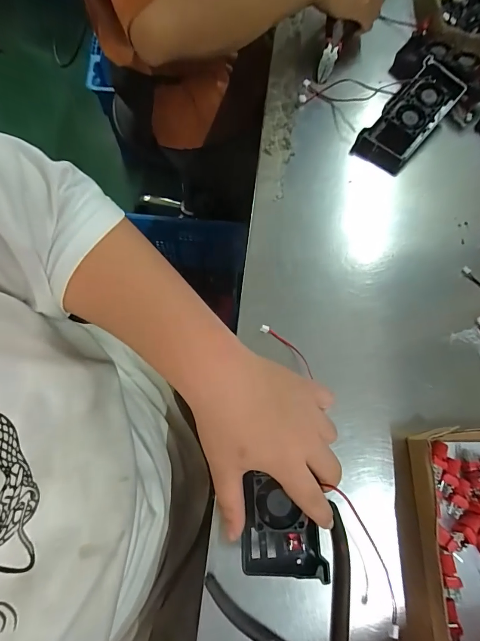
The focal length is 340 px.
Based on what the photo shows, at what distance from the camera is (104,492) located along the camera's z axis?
0.908ft

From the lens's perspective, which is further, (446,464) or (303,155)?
(303,155)

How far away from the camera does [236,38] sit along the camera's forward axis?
1.388 feet

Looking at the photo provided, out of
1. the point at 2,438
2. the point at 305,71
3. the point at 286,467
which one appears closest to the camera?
the point at 2,438

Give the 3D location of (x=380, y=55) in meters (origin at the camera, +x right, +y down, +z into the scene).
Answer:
(0.203, -0.381, 0.497)

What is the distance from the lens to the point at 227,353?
0.860 ft

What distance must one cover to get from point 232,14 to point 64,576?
562 mm

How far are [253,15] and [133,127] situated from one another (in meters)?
0.555

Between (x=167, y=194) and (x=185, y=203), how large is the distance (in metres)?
0.095

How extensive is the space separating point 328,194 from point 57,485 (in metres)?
0.394

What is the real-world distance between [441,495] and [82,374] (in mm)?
338

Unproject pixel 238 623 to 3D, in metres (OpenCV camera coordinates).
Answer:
(-0.001, 0.240, 0.258)

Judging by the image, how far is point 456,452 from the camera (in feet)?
1.032

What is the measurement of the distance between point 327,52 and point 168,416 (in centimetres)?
53.8

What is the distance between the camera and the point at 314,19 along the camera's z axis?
521 mm

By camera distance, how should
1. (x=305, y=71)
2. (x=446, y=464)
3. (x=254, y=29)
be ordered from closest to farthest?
(x=446, y=464) → (x=254, y=29) → (x=305, y=71)

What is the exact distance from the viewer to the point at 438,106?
0.431 metres

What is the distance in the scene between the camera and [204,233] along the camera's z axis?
0.987 meters

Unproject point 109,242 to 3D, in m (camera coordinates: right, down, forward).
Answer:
(-0.107, -0.063, 0.282)

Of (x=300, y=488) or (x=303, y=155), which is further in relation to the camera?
(x=303, y=155)

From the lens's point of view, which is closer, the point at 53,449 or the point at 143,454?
the point at 53,449

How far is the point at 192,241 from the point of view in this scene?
1010 mm

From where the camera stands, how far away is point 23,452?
0.711 feet
